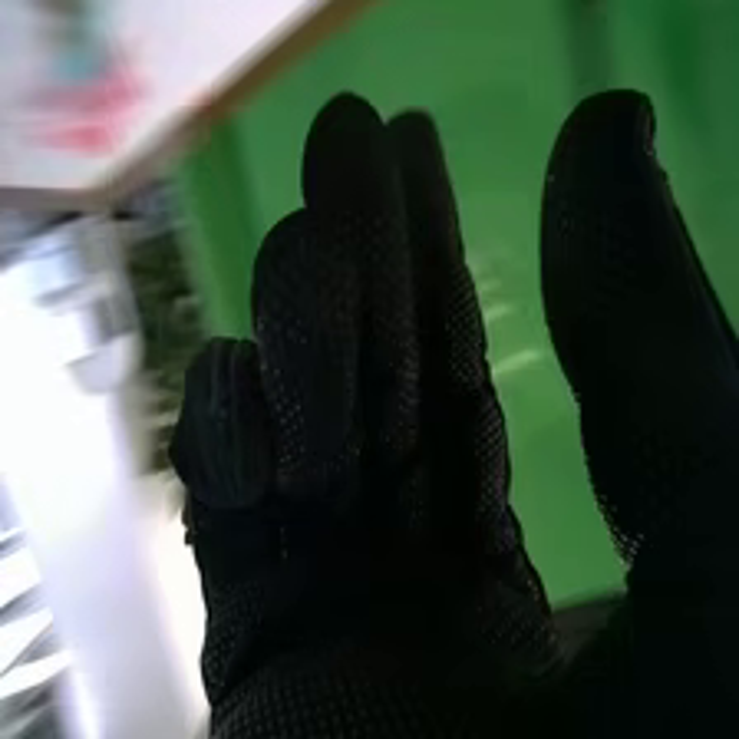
what is distance between the surface at [8, 315] and the surface at [44, 701] -> 1.89 m
what is distance between the surface at [466, 41] and the surface at [559, 397] -> 0.68 m
what is distance between the surface at [103, 509] and the surface at [21, 546] -> 0.80 m
I'd like the distance from the camera to the surface at [559, 397]. -> 1.18 m
From this vantage point, how far off is the surface at [21, 546]? -> 3.00 m
Work out how far the surface at [8, 315] is from the camera's viewpoint. -> 2.77 m
Find out if the surface at [44, 701] is farther than 1 m from the camera
(yes/no) -> yes
